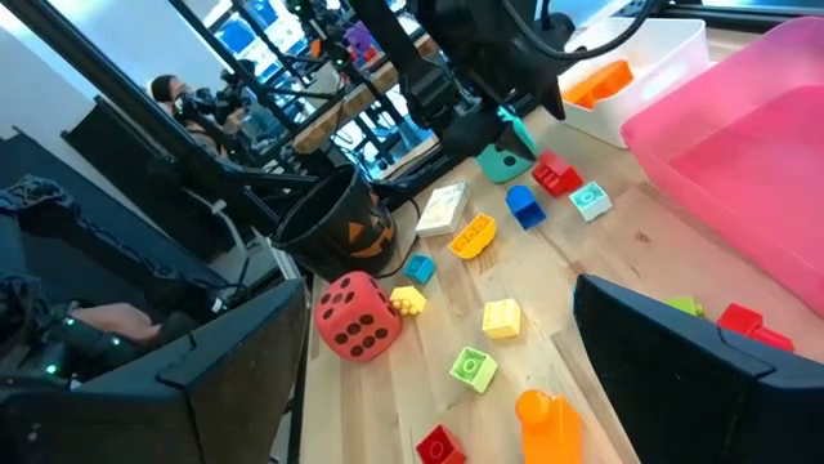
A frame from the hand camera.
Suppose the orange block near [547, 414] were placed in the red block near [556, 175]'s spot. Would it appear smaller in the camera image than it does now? yes
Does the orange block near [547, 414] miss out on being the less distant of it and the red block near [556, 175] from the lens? no
